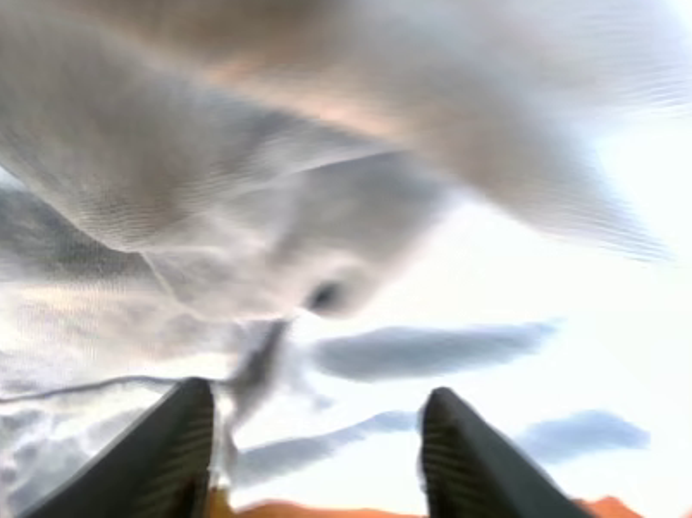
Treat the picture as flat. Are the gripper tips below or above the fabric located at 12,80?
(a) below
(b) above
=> (a)
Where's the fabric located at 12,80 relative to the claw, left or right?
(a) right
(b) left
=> (b)
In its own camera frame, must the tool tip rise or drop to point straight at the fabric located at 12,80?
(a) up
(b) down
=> (a)
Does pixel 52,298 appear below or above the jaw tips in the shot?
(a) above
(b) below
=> (a)
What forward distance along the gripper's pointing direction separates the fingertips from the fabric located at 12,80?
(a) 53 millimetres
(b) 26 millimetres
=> (b)
